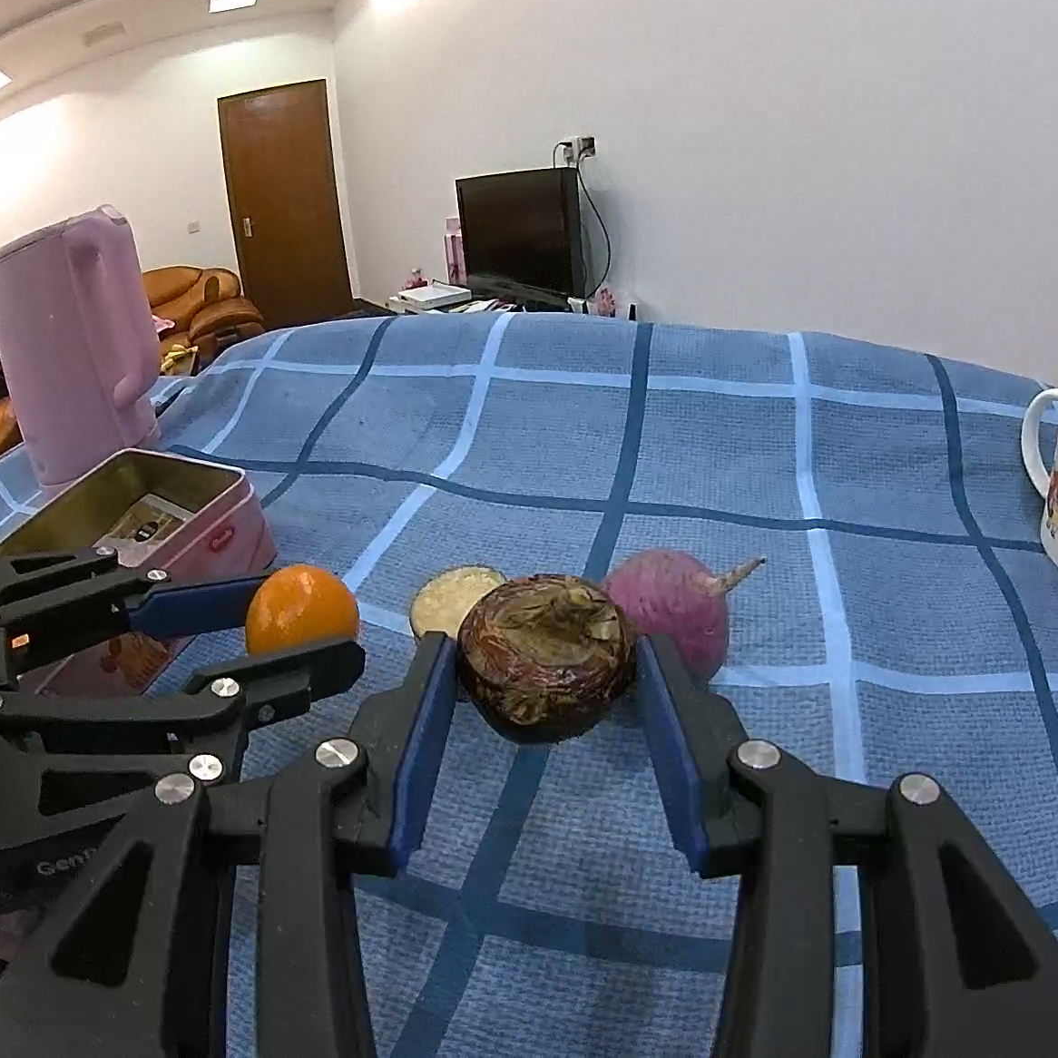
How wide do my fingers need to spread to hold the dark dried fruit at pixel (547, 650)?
It measures about 1.4 in.
